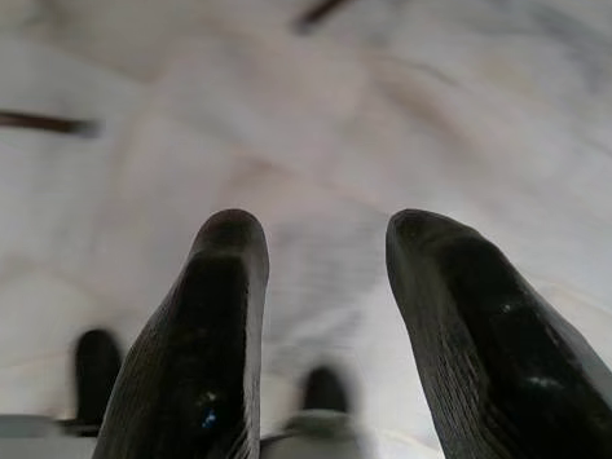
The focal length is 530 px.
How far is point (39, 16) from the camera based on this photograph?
799 millimetres

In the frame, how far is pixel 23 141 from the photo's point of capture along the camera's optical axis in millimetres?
774

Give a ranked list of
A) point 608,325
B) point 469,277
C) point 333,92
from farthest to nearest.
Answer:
point 333,92
point 608,325
point 469,277

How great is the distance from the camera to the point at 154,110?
785mm

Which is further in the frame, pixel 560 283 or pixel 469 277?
pixel 560 283

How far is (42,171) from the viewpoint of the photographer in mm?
768

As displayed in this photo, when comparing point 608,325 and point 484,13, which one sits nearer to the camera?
point 608,325

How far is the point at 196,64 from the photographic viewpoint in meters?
0.80

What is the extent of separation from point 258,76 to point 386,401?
0.50 m

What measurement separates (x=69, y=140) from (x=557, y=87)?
746 millimetres

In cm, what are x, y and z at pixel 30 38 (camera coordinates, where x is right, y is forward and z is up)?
(-44.2, 79.5, 30.6)

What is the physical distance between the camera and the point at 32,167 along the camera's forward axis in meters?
0.77

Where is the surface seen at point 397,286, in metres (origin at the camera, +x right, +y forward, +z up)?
(0.017, 0.099, -0.010)

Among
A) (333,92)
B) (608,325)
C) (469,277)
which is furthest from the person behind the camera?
(333,92)

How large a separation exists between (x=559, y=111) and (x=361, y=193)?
0.33 m

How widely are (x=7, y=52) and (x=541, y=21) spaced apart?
845 mm

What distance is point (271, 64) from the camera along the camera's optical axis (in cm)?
79.8

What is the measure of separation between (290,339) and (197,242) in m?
0.62

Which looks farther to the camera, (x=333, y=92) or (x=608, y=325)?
(x=333, y=92)

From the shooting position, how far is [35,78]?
2.581 feet

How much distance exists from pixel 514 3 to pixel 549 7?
5.4 centimetres

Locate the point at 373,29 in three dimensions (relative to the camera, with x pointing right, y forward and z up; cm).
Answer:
(10.5, 80.7, 31.2)

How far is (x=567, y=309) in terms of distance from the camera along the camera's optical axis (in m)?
0.68
